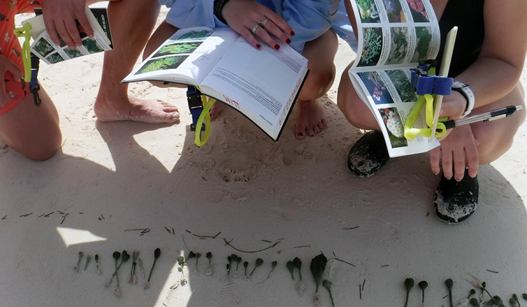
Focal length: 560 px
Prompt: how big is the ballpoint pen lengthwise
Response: 12.7 centimetres

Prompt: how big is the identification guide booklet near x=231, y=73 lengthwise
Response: 27.3 centimetres

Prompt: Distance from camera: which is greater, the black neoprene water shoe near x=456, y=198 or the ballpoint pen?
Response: the black neoprene water shoe

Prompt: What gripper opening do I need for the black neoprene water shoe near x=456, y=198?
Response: 8.8 centimetres

